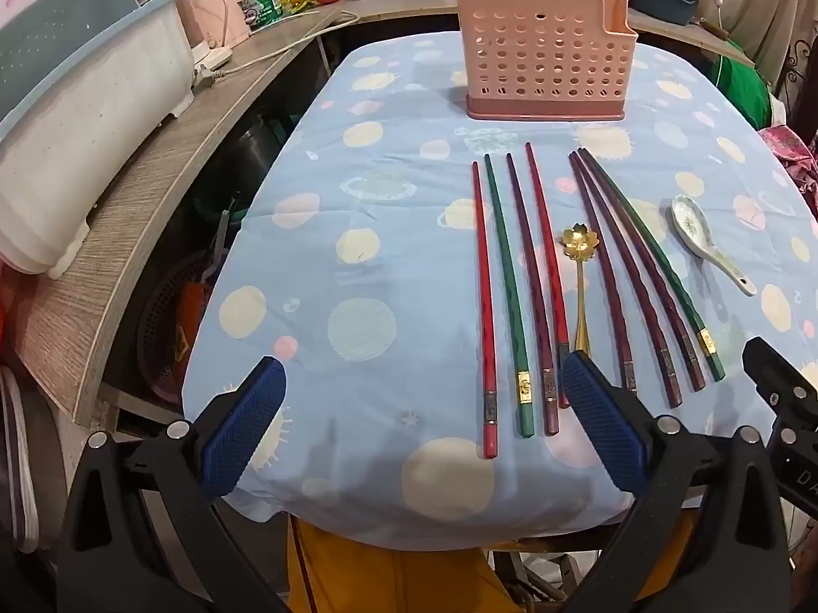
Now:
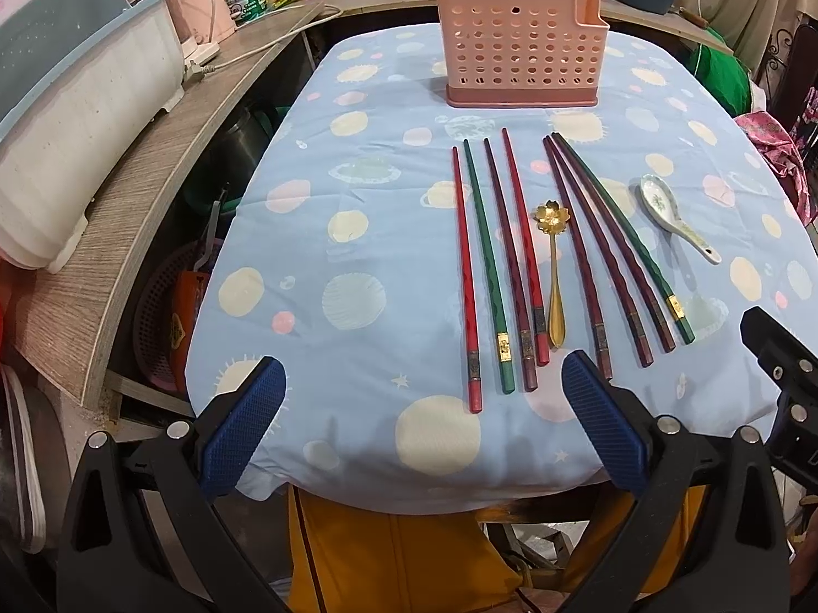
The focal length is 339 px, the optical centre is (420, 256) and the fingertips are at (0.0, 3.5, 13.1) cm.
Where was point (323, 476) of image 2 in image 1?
[322, 509]
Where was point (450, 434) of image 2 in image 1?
[461, 478]
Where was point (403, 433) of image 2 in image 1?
[409, 475]
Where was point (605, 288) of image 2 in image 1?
[634, 321]
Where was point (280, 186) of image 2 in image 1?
[288, 199]
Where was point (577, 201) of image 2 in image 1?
[605, 223]
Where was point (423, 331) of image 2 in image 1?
[437, 365]
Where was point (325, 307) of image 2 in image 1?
[331, 333]
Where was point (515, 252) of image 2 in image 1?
[539, 280]
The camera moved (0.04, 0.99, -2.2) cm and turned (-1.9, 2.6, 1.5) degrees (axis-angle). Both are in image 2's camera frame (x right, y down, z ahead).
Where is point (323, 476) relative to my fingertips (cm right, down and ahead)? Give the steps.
Match in image 1: (322, 509)
Lens distortion: too large to triangulate
Depth by eye ≈ 18.7 cm
Right of the camera ≈ -6.6 cm
Down from the camera ≈ 14.9 cm
From the fingertips = (right, down, depth) - fingertips = (-6.6, 14.9, 18.7) - (0.0, 3.5, 13.1) = (-6.6, 11.4, 5.6) cm
Between the fingers? no
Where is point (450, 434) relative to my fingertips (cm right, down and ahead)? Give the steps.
Match in image 1: (461, 478)
Lens distortion: too large to triangulate
Depth by eye ≈ 18.6 cm
Right of the camera ≈ 1.8 cm
Down from the camera ≈ 10.9 cm
From the fingertips = (right, down, depth) - fingertips = (1.8, 10.9, 18.6) - (0.0, 3.5, 13.1) = (1.8, 7.4, 5.5) cm
Between the fingers? no
